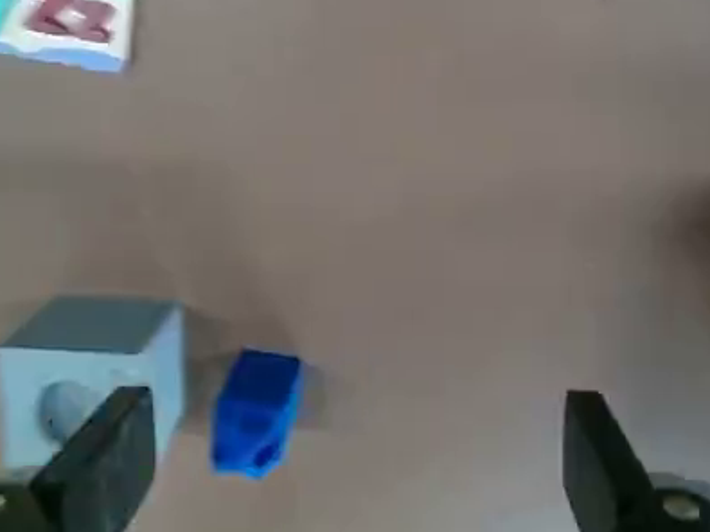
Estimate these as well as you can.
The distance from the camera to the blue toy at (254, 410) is 44 centimetres.
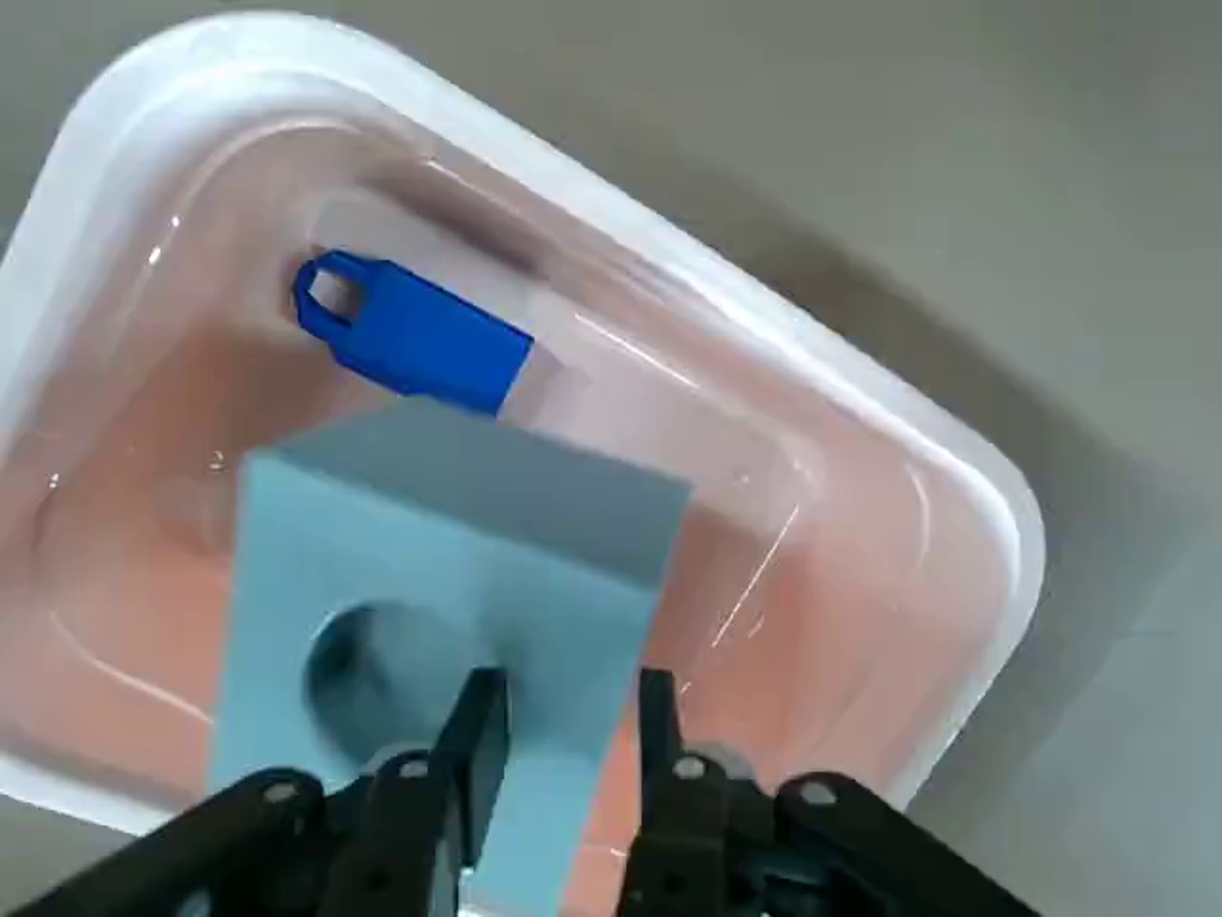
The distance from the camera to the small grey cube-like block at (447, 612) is 15 centimetres.
